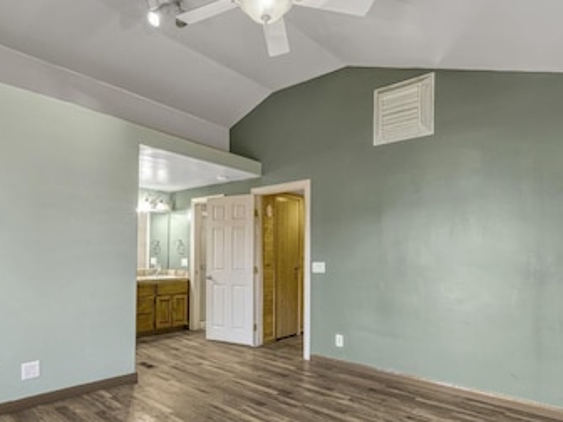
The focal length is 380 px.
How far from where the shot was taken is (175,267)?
6.31m

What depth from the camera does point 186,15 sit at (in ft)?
8.38

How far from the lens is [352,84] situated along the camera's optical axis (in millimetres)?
4430

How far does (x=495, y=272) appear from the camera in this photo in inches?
133

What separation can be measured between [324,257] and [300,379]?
1.41m

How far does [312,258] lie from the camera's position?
4.49 meters

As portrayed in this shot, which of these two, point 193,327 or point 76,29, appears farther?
point 193,327

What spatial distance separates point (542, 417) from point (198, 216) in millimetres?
4843

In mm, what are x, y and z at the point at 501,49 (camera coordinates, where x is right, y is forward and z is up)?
(1606, 3210, 1156)

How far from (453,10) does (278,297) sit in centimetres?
386

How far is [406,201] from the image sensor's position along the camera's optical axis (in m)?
3.90

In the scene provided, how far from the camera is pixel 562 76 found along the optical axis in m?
3.31

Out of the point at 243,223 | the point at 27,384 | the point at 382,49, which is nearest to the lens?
the point at 27,384

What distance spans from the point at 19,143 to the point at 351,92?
3272mm

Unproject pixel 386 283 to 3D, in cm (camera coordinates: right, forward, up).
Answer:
(104, 391, -78)

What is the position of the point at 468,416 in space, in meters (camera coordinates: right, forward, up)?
(1.44, 2.91, -1.62)

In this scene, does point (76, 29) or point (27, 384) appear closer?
point (27, 384)

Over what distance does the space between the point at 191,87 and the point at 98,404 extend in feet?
11.9

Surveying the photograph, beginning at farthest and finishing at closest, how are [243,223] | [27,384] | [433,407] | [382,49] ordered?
[243,223] → [382,49] → [433,407] → [27,384]

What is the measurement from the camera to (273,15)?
2.29 meters

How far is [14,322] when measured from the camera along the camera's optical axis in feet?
8.45

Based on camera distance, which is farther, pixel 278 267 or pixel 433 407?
pixel 278 267

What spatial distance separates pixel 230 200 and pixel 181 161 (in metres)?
1.14
